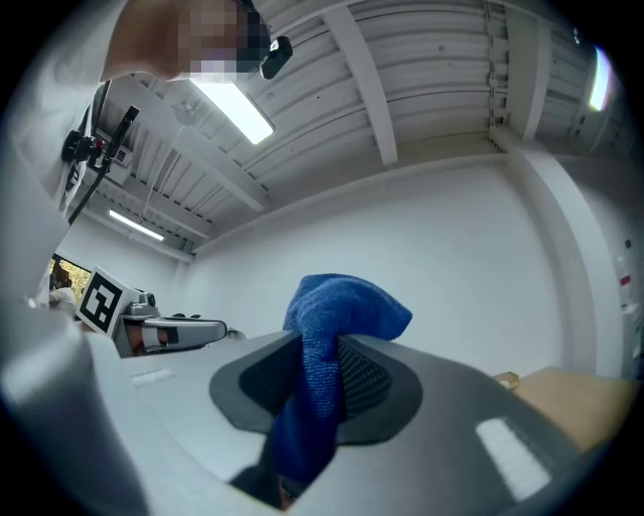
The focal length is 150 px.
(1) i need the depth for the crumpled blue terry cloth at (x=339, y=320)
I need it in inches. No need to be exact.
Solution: 4 inches
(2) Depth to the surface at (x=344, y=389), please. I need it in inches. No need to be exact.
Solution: 3 inches
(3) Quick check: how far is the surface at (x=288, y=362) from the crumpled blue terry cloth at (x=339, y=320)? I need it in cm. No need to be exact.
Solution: 4 centimetres
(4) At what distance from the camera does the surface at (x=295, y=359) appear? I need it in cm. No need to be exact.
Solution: 9 centimetres
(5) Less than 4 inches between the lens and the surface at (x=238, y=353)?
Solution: yes
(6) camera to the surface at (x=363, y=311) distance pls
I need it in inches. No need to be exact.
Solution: 4 inches
